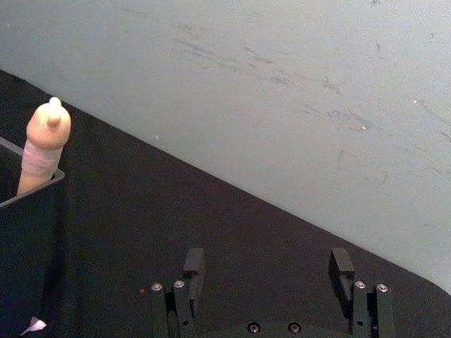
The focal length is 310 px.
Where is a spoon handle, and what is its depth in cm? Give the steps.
Pixel: (44, 147)
Opposite edges: (39, 185), (53, 97)
Size in pixels = √((53 - 39)² + (185 - 97)²) = 89 px
True size ≈ 4.6 cm
Depth = focal length × true size / size in pixels = 310 × 4.6 / 89 = 16.0 cm
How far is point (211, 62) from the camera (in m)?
0.41
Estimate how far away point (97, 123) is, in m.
0.46
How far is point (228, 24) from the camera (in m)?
0.39
